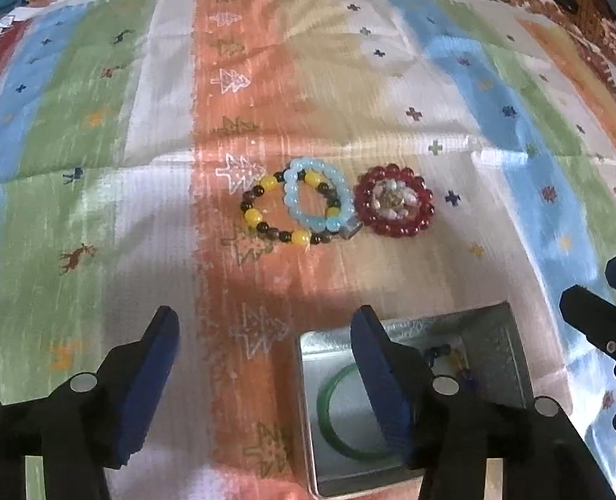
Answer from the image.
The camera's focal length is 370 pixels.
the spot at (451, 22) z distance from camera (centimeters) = 49.9
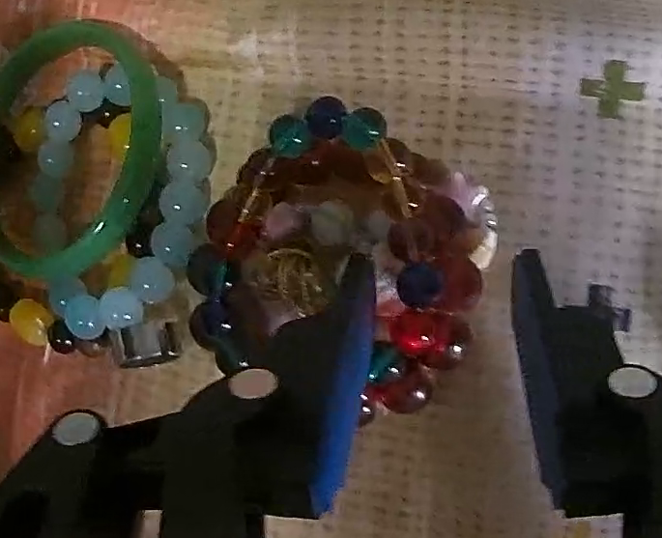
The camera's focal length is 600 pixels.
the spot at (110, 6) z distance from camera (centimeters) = 15.5
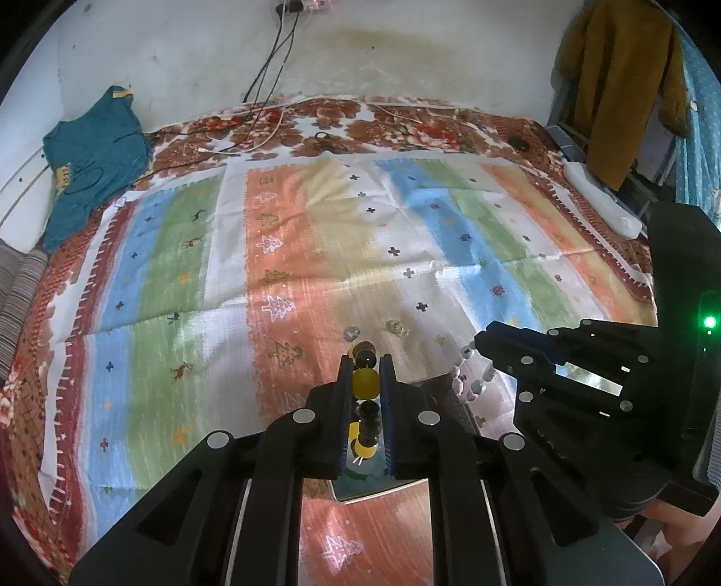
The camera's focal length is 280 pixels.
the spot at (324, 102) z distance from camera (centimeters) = 75.0
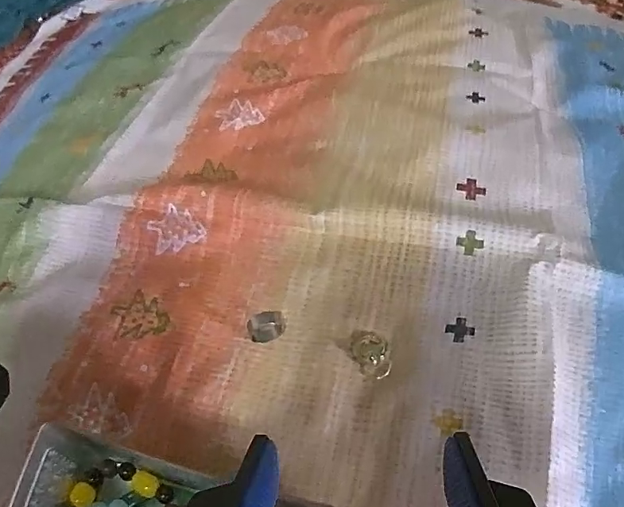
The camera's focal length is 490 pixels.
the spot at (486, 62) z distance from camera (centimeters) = 41.7
